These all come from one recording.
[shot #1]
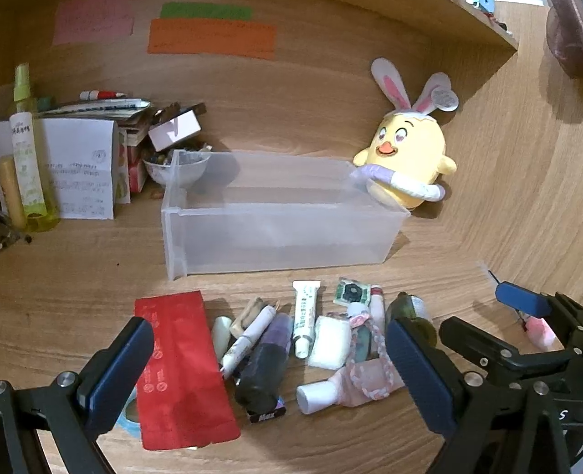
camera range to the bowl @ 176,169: 29.1 cm
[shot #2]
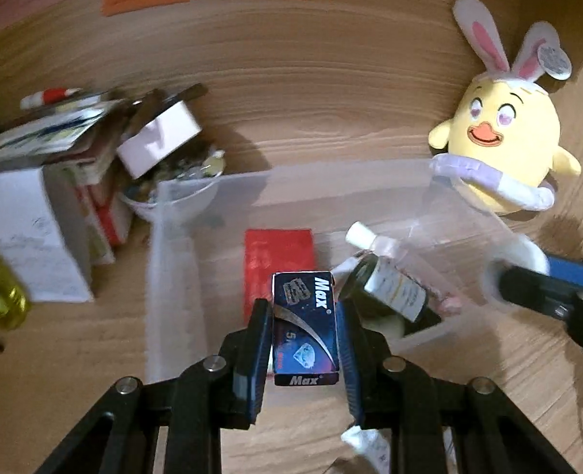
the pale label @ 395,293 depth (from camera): 17.6 cm
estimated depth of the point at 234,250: 26.6 cm
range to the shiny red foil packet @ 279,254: 22.8 cm
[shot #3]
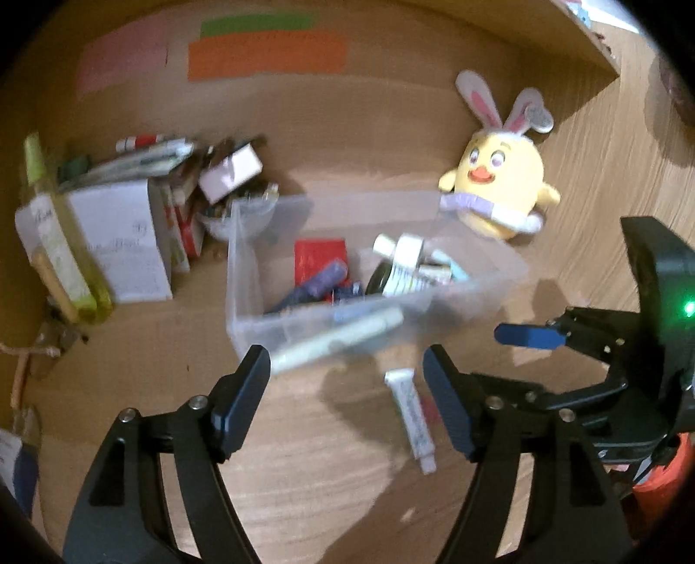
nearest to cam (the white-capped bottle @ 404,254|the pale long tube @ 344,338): the pale long tube
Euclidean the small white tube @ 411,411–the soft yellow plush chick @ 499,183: 31.8 cm
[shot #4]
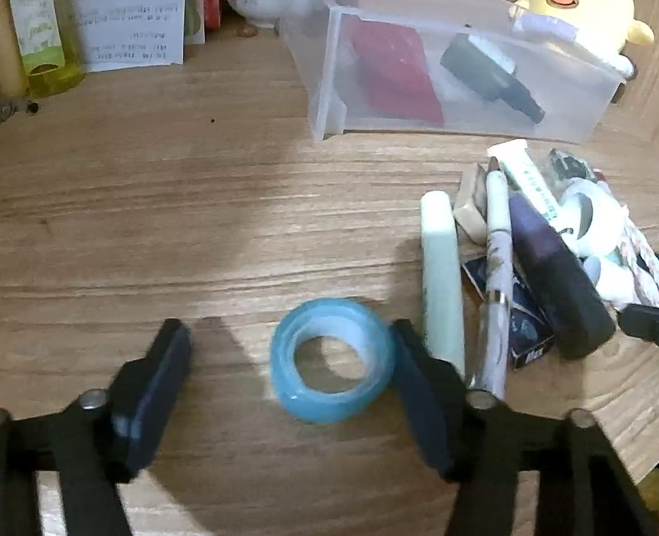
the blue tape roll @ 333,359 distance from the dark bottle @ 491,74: 18.7 cm
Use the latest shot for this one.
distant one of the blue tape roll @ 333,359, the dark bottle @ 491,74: the dark bottle
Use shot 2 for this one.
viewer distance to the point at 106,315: 21.0 cm
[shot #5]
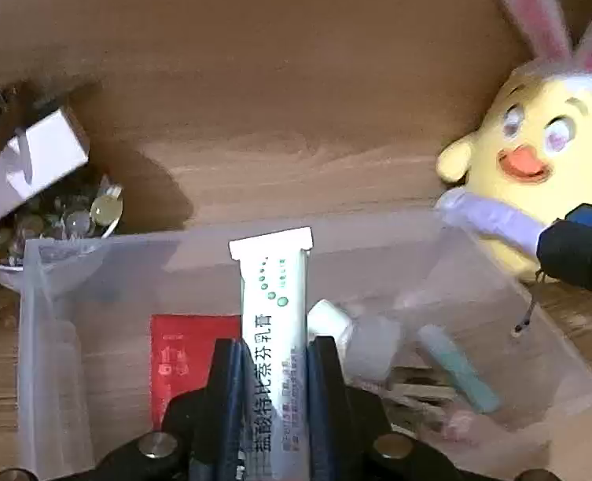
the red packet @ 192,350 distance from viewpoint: 24.4 cm
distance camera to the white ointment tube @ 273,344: 12.2 cm
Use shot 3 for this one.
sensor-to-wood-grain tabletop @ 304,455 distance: 15.3 cm
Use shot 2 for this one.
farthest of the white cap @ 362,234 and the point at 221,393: the white cap @ 362,234
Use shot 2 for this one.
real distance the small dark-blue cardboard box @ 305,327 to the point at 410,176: 20.7 cm
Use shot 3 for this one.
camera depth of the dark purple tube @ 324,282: 23.3 cm
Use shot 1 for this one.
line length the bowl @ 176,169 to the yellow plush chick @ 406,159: 34.2 cm
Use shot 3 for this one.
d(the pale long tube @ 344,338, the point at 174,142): 29.0 cm
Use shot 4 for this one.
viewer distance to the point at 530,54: 17.7 cm
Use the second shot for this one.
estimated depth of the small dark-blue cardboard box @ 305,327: 11.9 cm
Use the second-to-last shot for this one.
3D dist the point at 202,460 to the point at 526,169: 21.0 cm
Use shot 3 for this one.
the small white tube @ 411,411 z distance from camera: 17.4 cm
